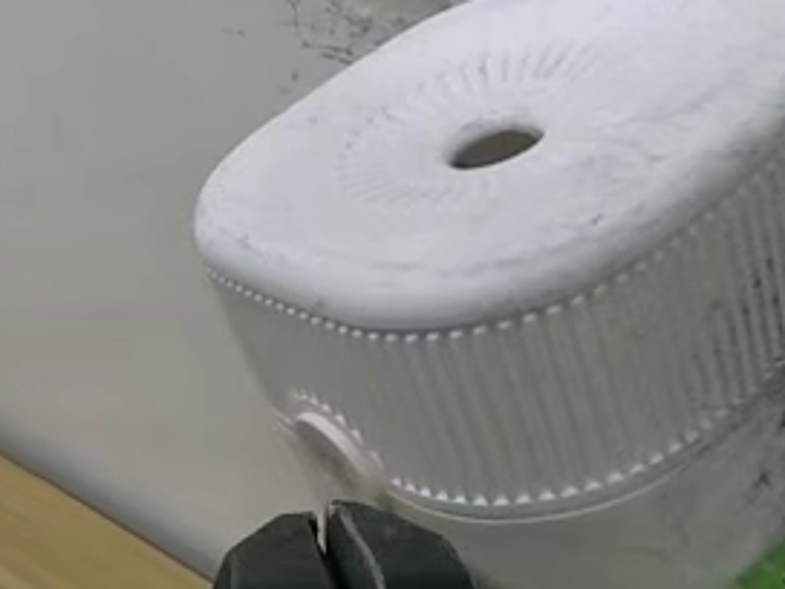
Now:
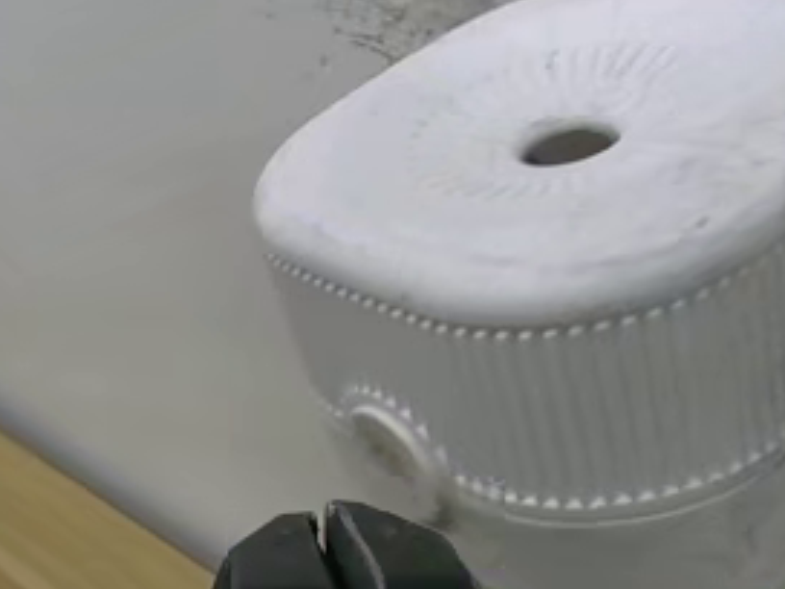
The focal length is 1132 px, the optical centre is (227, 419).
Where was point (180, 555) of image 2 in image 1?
[190, 574]
